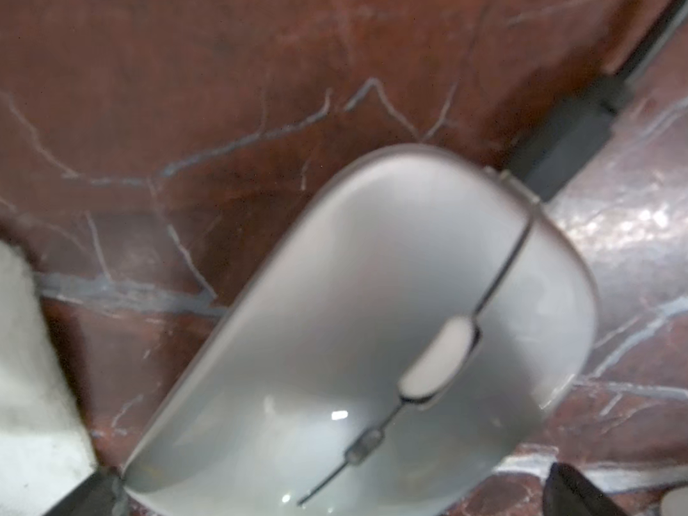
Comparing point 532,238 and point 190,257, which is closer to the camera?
point 532,238

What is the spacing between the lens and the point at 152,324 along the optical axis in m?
0.09

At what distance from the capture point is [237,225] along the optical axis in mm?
80

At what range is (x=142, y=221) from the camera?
0.264ft

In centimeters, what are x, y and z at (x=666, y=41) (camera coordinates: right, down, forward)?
(4.5, -2.8, 6.1)

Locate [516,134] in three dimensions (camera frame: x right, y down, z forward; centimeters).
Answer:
(2.8, -1.9, 7.0)

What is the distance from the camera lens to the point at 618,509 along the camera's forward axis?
0.08 m

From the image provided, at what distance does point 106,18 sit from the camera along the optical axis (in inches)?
2.48

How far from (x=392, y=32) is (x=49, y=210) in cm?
6.9

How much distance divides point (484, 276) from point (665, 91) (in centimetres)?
3.9

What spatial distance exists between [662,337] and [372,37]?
8.1cm

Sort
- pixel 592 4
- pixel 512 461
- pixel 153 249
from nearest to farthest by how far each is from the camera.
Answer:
pixel 592 4, pixel 153 249, pixel 512 461

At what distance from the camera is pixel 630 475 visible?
0.375 ft

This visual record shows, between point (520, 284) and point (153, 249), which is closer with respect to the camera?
point (520, 284)

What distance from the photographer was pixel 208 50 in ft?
0.21

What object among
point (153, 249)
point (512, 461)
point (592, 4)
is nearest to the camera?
point (592, 4)

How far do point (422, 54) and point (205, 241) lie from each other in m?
0.05

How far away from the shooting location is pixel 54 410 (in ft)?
0.33

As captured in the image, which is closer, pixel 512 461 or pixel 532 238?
pixel 532 238

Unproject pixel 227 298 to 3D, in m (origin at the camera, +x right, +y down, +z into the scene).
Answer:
(-0.024, 0.008, 0.089)

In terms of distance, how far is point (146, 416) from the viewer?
0.359 feet

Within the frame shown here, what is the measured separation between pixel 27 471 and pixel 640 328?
0.15 m

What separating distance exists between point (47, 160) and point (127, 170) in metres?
0.01
